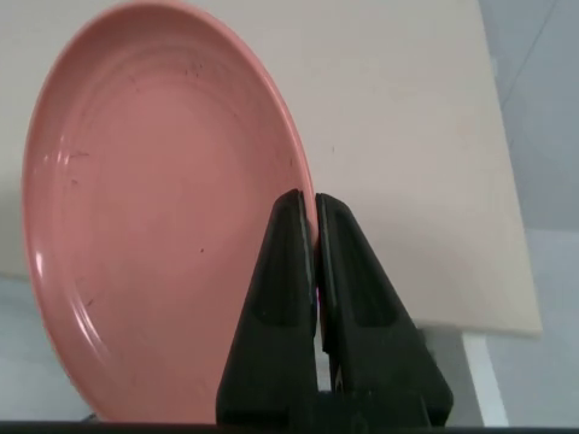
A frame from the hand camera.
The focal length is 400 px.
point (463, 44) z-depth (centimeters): 52.9
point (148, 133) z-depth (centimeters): 16.3
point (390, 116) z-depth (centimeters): 45.9
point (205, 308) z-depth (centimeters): 15.2
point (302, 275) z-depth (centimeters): 8.9
